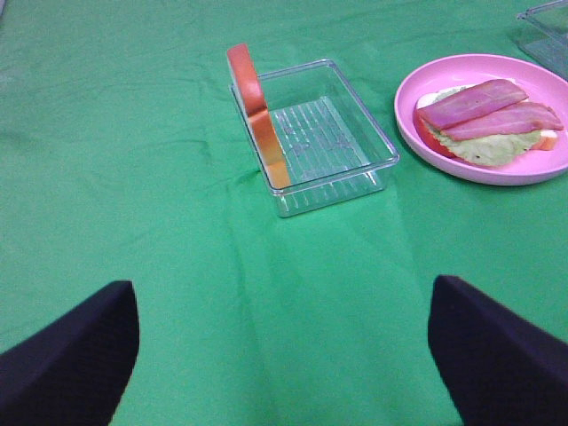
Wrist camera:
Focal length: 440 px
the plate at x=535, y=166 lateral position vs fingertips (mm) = right 272
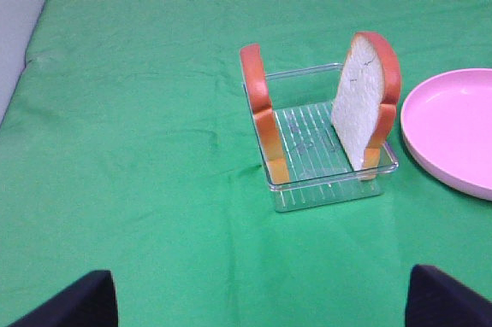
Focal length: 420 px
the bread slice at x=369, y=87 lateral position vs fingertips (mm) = right 112
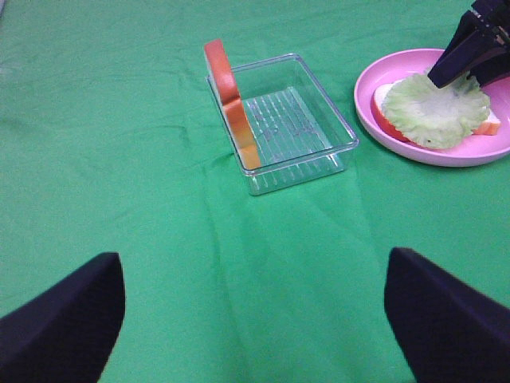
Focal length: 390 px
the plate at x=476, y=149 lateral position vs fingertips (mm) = right 267
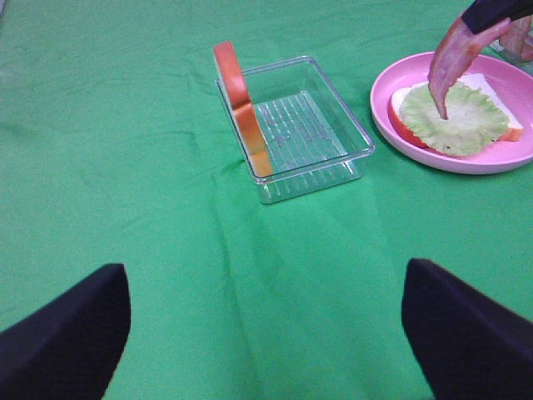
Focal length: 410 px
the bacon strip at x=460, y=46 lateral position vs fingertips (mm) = right 186
